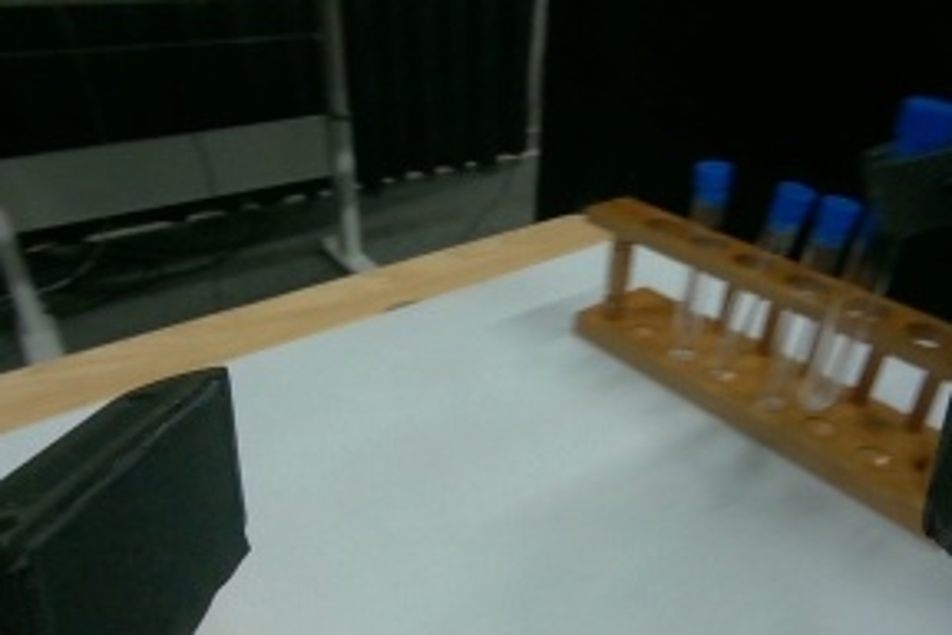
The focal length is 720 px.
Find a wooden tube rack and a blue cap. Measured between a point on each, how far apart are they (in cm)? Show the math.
Wooden tube rack: pixel (864, 444), depth ≈ 35.7 cm
Blue cap: pixel (930, 114), depth ≈ 22.1 cm
Offset across the image ≈ 12.5 cm
Depth offset = 35.7 - 22.1 = 13.6 cm
Straight-line distance = √(offset across the image² + depth offset²) = √(12.5² + 13.6²) = 18.5 cm
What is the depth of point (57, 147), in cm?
168.1
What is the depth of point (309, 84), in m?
2.057
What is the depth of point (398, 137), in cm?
236.5
